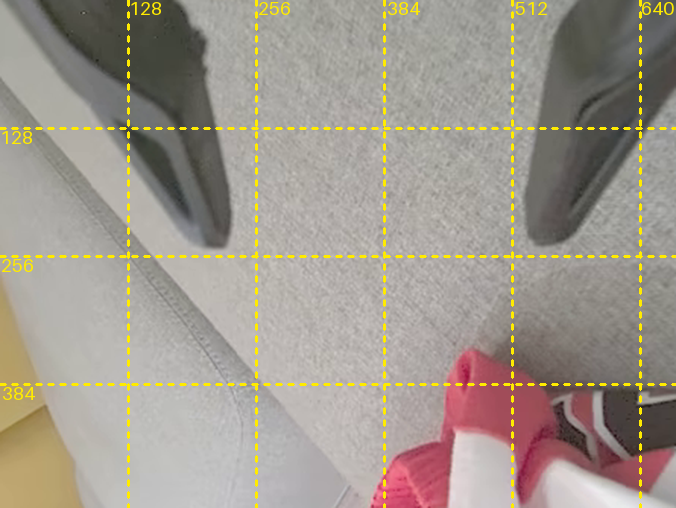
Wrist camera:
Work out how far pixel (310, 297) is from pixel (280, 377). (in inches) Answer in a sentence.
From pixel (310, 297) to pixel (280, 377) it is 4.1 inches.
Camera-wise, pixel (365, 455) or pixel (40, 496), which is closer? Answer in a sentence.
In the comparison between pixel (365, 455) and pixel (40, 496), the closer to the camera is pixel (365, 455).
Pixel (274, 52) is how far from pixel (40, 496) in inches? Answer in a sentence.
The estimated distance from pixel (274, 52) to pixel (40, 496) is 78.6 inches.
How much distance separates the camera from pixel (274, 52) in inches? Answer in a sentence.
The z-distance from the camera to pixel (274, 52) is 9.6 inches.
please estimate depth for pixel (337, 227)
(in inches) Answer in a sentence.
The estimated depth of pixel (337, 227) from the camera is 10.3 inches.
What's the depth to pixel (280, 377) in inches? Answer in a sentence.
The range from the camera to pixel (280, 377) is 15.6 inches.
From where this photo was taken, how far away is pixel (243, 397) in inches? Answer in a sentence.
In this image, the depth of pixel (243, 397) is roughly 24.9 inches.
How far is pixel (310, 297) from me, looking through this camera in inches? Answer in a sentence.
The range from the camera to pixel (310, 297) is 12.1 inches.
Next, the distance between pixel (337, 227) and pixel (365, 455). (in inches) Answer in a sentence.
The 3D distance between pixel (337, 227) and pixel (365, 455) comes to 5.4 inches.
